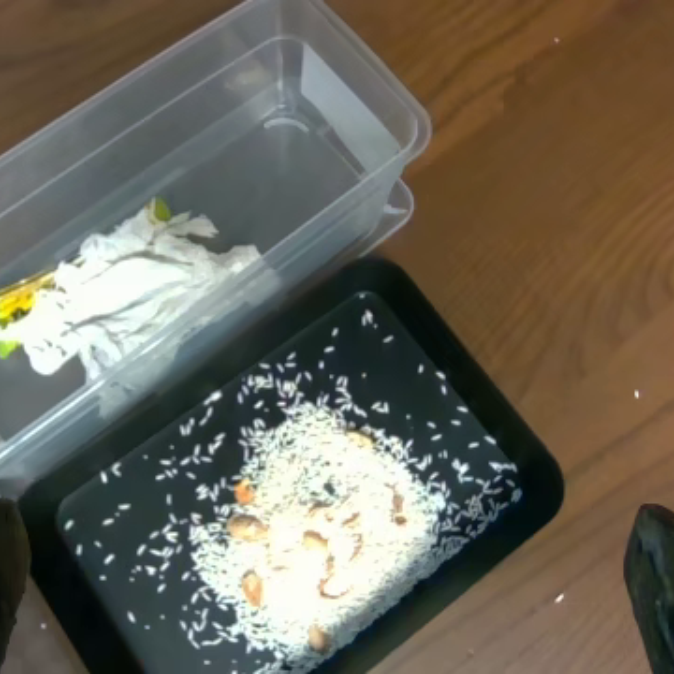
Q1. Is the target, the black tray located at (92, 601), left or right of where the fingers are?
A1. Easy: left.

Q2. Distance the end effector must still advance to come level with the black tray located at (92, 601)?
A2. 7.4 in.

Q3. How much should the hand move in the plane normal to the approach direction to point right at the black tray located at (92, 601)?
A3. You'd move 5.3 in left and 8.7 in down.

